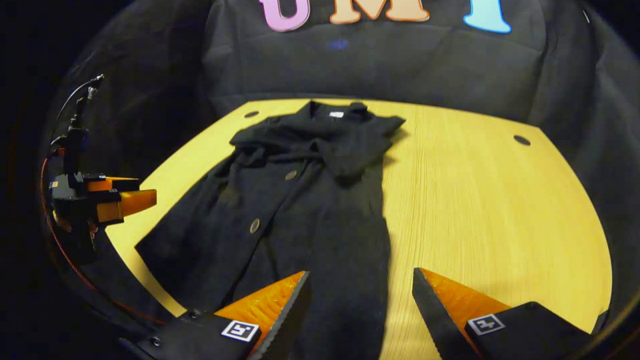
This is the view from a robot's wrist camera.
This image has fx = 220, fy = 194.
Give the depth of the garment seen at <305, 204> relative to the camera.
11.4in
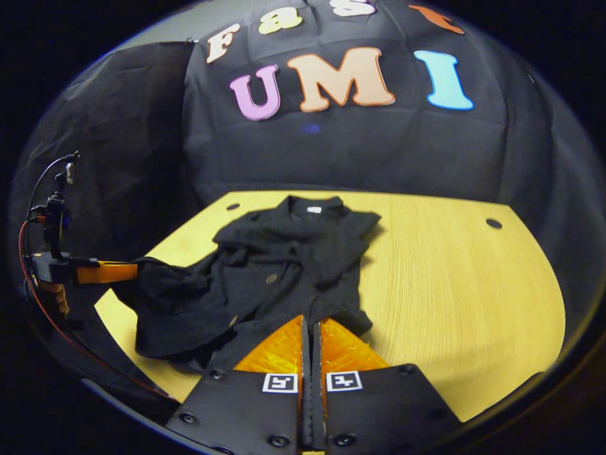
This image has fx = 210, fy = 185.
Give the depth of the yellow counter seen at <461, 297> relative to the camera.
9.1in
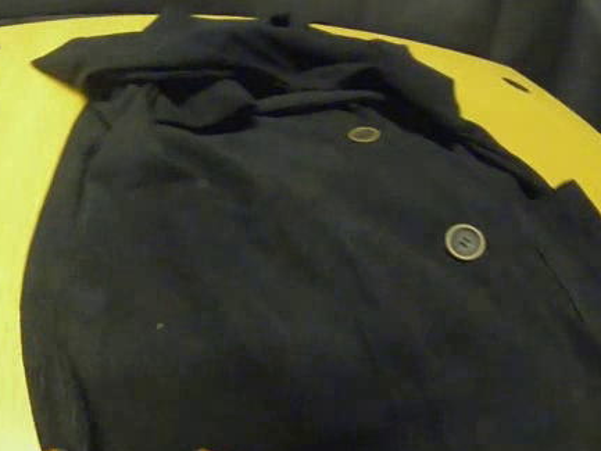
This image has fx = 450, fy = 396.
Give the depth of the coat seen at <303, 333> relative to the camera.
6.3in
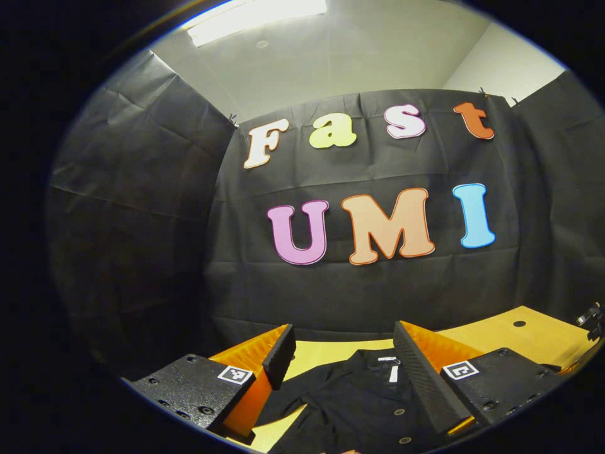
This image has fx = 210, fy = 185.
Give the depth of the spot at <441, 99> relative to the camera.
24.0in
